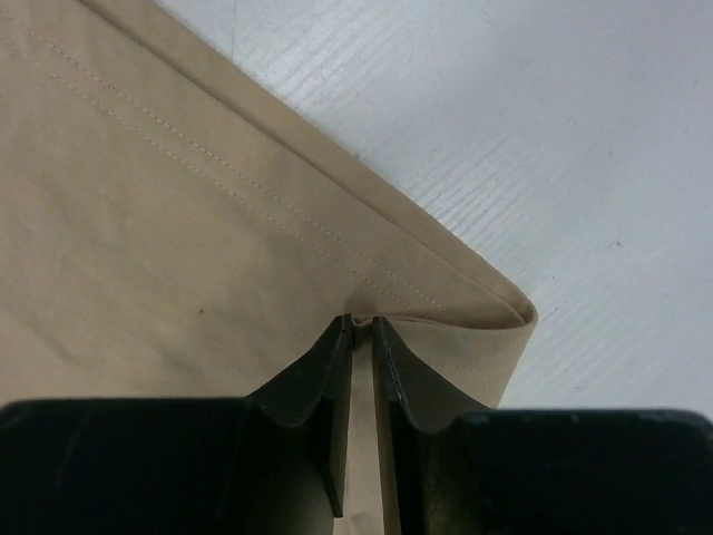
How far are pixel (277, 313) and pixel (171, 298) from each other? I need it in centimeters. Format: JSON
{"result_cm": 3.6}
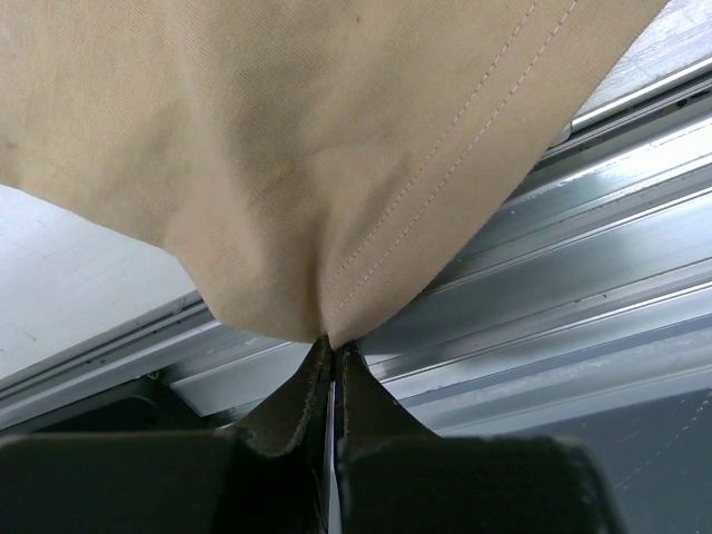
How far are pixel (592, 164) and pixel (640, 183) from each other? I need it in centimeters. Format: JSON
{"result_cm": 1.3}
